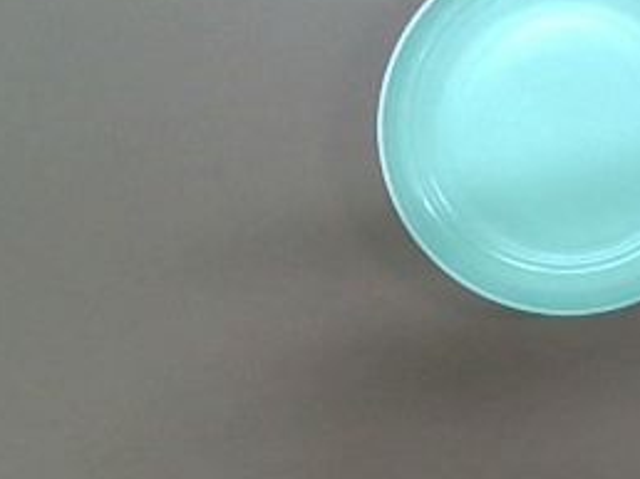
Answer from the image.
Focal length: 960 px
Tell me the distance from the viewpoint to the spot at (x=293, y=165).
=> 54.2 cm.
How far is the spot at (x=398, y=232) from where the picture was taken?
=> 53.9 cm.
From where the camera stands, is the spot at (x=132, y=326) or the green plate seen at (x=566, y=127) closer?
=> The green plate seen at (x=566, y=127).
How far does the camera sit from the spot at (x=393, y=8)?
=> 51.0 cm.
Estimate the real-world distance between the green plate seen at (x=566, y=127) and the spot at (x=393, y=8).
=> 11.2 cm.
